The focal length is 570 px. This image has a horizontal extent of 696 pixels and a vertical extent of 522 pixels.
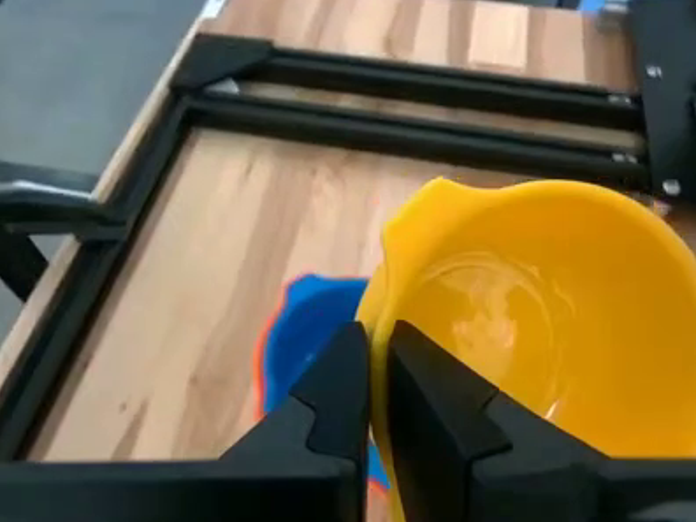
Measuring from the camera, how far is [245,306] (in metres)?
0.324

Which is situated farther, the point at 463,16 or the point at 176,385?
the point at 463,16

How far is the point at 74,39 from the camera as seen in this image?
71.70 inches

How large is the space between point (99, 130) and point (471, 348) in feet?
5.395

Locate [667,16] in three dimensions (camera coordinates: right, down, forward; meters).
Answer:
(0.243, -0.187, 0.439)

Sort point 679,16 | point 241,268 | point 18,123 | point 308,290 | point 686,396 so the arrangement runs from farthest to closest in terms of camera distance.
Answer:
point 18,123, point 679,16, point 241,268, point 308,290, point 686,396

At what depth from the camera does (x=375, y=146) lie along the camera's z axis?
15.20 inches

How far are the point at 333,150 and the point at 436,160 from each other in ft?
0.232

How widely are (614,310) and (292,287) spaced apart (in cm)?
15.6

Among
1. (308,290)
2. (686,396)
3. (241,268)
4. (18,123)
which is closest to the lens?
(686,396)

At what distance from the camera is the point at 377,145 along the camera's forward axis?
385 mm

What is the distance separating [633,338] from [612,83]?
0.355 m

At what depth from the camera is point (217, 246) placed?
0.345 m

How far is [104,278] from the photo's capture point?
0.321 meters

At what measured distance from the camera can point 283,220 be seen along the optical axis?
0.358 metres

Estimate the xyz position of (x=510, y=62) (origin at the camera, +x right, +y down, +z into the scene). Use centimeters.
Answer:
(12.4, -15.2, 43.7)

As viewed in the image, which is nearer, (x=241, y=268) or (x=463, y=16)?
(x=241, y=268)

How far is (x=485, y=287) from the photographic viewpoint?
0.134 metres

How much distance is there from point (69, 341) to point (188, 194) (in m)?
0.121

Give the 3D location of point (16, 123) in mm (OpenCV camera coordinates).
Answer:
(-957, -395, 1579)

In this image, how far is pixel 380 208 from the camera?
0.363m

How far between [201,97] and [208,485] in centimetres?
39.7
